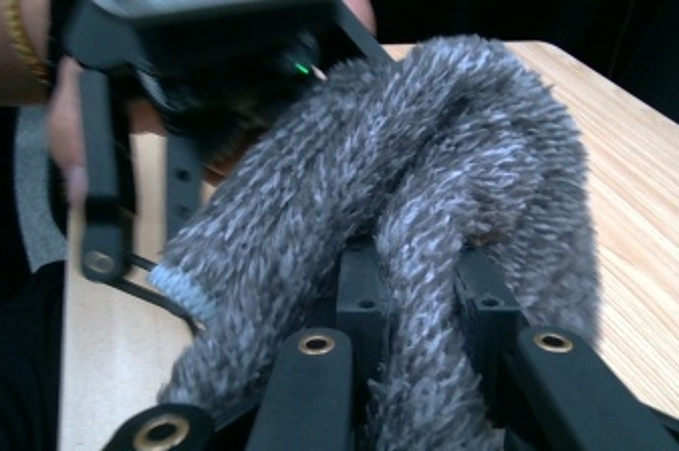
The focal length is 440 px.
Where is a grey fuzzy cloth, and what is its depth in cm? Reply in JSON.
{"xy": [399, 190], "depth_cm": 9.4}
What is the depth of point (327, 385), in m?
0.060
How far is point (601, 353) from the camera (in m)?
0.257
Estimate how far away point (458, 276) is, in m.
0.086
